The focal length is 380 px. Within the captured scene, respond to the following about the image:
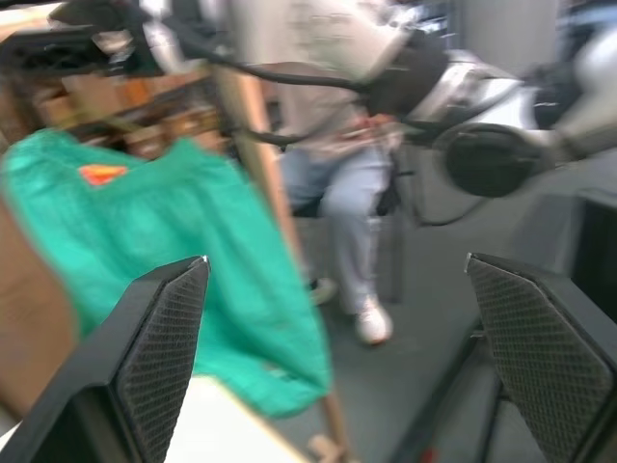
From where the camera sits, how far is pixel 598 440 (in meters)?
0.068

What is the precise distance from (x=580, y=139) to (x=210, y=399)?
13.27 inches

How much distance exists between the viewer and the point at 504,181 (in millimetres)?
274

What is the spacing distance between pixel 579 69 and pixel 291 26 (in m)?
0.195

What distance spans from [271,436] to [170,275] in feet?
0.779

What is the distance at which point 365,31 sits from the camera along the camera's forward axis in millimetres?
251

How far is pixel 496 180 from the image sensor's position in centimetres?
27.5

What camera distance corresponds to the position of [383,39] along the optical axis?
0.253 metres

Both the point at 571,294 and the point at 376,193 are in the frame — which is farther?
the point at 376,193

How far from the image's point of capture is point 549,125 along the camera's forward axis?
263 mm

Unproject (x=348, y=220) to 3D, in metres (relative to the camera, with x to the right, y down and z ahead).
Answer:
(0.104, -0.037, 1.009)

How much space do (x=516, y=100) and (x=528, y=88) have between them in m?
0.013

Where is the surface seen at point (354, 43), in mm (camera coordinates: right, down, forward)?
(31, -130, 256)

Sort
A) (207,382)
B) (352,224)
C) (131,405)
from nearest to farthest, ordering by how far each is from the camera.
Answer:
(131,405), (207,382), (352,224)

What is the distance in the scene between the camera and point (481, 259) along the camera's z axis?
0.106 m

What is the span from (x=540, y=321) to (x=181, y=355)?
0.075 m

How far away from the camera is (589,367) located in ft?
0.201

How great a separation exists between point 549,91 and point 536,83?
0.037 ft

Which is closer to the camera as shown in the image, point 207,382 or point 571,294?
point 571,294

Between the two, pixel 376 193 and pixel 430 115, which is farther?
pixel 376 193

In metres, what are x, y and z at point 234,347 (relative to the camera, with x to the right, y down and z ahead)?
(-0.070, 0.107, 0.359)

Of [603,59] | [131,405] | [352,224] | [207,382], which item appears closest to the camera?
[131,405]

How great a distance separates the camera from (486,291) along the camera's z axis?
3.97 inches
